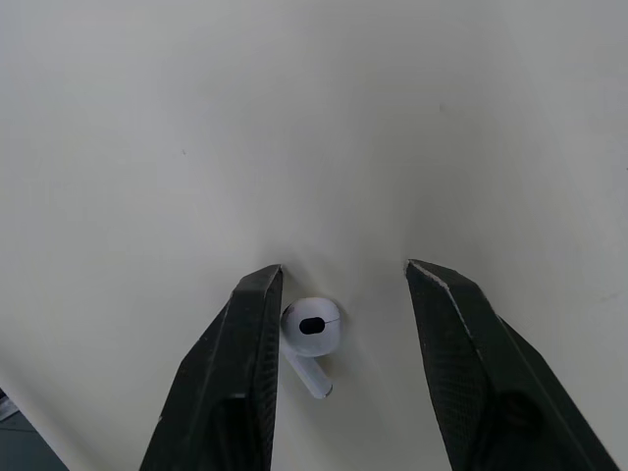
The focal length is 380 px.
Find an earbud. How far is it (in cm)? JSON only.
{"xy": [310, 321], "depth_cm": 10.5}
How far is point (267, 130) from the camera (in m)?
0.098
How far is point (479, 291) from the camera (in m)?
0.074
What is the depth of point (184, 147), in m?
0.099
